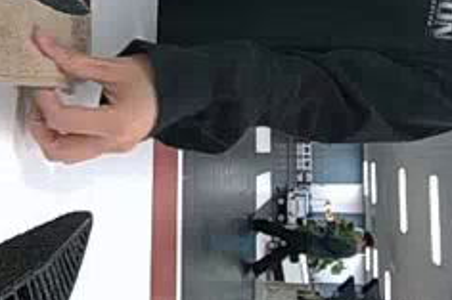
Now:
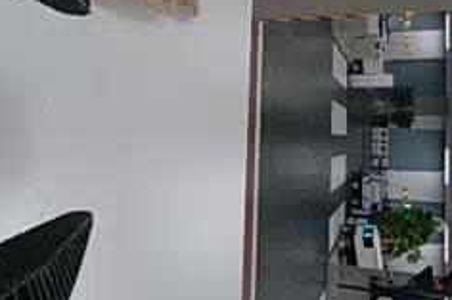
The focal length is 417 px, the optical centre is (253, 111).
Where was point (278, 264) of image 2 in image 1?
[204, 287]
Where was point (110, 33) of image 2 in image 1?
out of view
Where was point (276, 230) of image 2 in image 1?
[202, 252]
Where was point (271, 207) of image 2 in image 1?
[195, 229]
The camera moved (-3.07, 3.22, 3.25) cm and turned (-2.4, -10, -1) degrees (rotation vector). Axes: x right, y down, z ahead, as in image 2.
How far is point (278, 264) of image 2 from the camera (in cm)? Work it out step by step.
Match in image 1: (204, 287)
Lens distortion: small
With the camera's turn undone = (204, 287) rotated by (2.4, 10, 1) degrees = (274, 266)
Parallax in x = 274 - 278 = -4 px, too small to triangulate
Estimated depth ≈ 383.0 cm
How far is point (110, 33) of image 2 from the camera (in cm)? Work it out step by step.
Match in image 1: out of view, so can't triangulate
Estimated depth ≈ 29.5 cm
